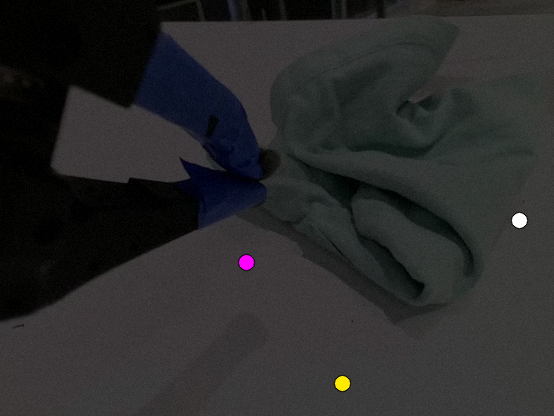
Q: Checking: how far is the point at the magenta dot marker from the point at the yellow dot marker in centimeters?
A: Close to 6.7cm.
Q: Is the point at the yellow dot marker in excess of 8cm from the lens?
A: yes
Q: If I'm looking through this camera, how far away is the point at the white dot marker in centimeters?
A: It's 15.8cm away.
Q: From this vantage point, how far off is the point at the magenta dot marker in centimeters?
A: 16.0cm or so.
